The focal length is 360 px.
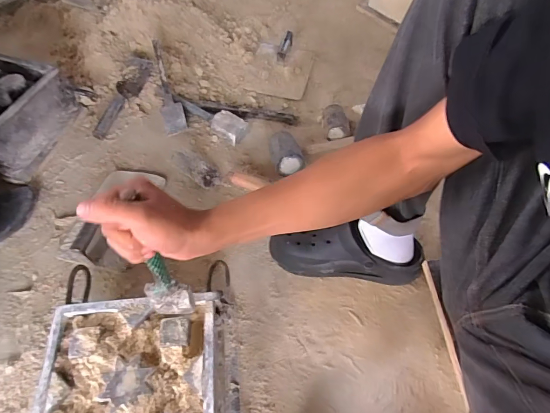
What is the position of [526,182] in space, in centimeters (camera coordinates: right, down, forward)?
(26.2, -2.5, 37.6)

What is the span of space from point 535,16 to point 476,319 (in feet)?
1.001

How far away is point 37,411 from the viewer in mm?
455

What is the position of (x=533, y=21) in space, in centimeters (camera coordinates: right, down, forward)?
(18.1, -13.0, 25.3)

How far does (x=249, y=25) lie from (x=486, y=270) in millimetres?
974

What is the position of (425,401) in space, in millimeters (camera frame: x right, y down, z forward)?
(234, 302, 562)

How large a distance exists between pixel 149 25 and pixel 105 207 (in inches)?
35.59

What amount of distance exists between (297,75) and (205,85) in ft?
0.844

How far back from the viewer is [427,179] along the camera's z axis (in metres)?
0.393

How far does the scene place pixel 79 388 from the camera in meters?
0.477

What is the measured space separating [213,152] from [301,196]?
0.532 metres

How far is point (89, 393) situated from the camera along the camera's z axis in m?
0.476

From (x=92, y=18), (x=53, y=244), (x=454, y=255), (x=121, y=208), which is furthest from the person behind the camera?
(x=92, y=18)

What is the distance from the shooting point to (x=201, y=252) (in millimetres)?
370

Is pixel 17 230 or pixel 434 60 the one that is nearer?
pixel 434 60

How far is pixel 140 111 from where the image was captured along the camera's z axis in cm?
92.0

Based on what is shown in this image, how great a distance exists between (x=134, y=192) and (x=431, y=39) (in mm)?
329

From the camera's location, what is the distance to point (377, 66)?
1.113m

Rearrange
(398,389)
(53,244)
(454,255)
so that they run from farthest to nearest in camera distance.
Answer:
1. (53,244)
2. (398,389)
3. (454,255)

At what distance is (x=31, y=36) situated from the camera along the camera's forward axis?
1124 mm

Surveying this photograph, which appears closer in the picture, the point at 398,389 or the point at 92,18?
the point at 398,389

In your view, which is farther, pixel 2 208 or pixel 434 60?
pixel 2 208

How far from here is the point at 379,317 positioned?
63.0 centimetres
